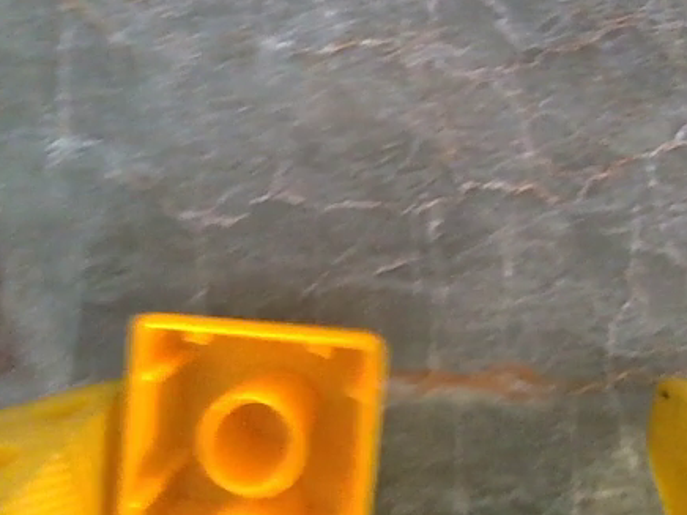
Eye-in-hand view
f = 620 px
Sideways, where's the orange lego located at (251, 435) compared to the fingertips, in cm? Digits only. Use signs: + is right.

-2.0

